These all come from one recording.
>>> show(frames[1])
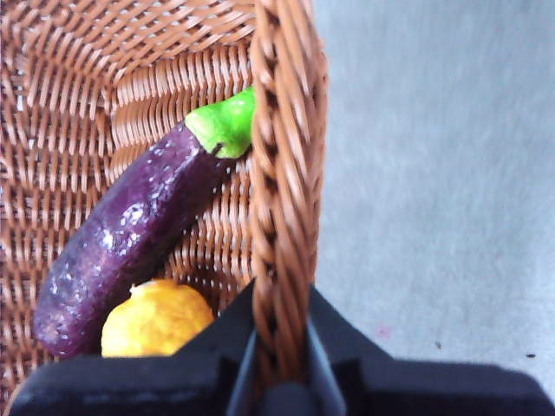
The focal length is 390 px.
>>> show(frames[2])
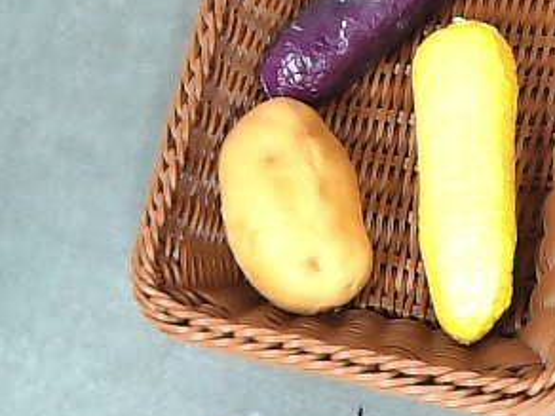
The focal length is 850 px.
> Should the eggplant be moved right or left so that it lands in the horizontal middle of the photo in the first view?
right
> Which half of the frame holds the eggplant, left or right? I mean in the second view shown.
right
